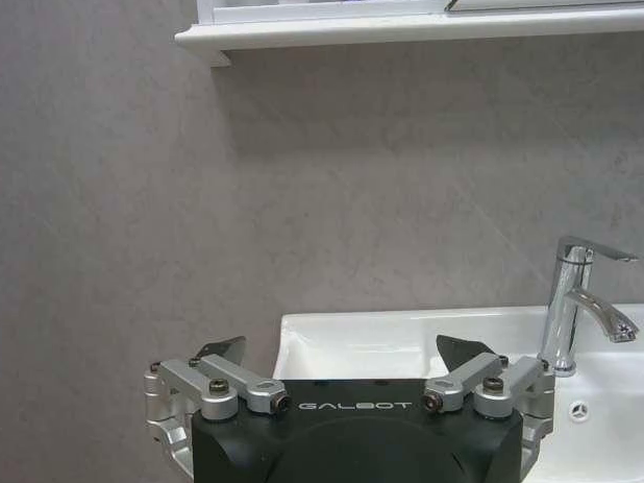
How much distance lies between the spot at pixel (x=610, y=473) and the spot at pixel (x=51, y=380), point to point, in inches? approximately 33.0 inches
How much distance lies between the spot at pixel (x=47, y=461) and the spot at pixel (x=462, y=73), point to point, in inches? approximately 36.4 inches
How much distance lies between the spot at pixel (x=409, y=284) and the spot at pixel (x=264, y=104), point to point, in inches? approximately 13.2 inches
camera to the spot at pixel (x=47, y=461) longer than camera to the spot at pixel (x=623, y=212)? yes
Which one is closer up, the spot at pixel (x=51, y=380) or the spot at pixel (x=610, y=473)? the spot at pixel (x=610, y=473)
